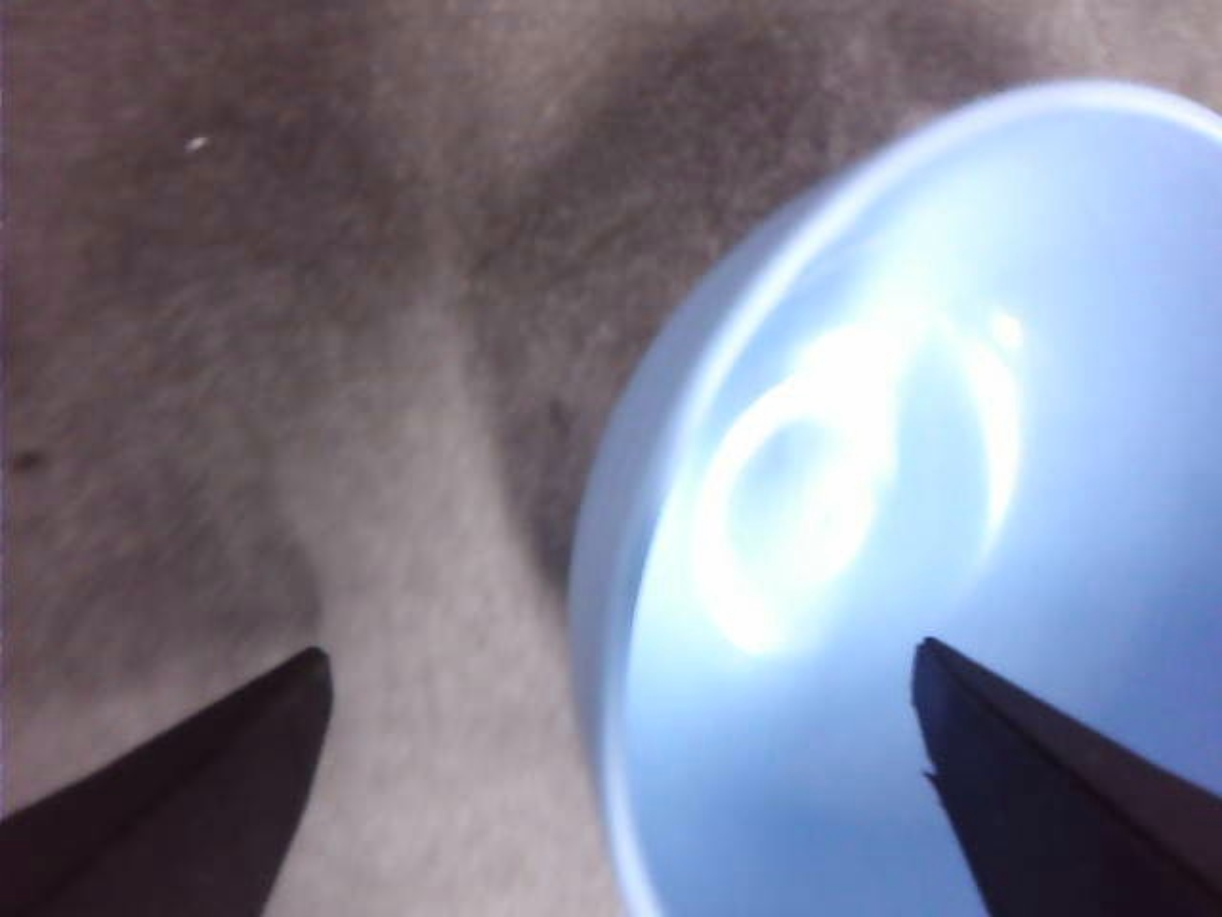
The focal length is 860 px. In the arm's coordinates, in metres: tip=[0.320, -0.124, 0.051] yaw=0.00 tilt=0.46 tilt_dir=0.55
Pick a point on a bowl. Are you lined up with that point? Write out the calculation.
Bowl: at (917, 480)
Going straight down, the gripper lands at: (559, 605)
Error right in the picture: about 0.066 m
Error up in the picture: about 0.020 m
Picture right, in the arm's axes = (cos(yaw), sin(yaw)) = (cos(0.00), sin(0.00)) = (1.000, 0.000)
Picture up, in the arm's axes = (-sin(yaw), cos(yaw)) = (0.000, 1.000)
Move = error right * picture right + error up * picture up = 0.066 * (1.000, 0.000) + 0.020 * (0.000, 1.000) = (0.066, 0.020) m
New position = tip + move = (0.320, -0.124) + (0.066, 0.020) = (0.386, -0.104) m
Distance to move = sqrt(0.066^2 + 0.020^2) = 0.069 m
Lined up (within 0.02 m)? 0.069 >= 0.02, so no
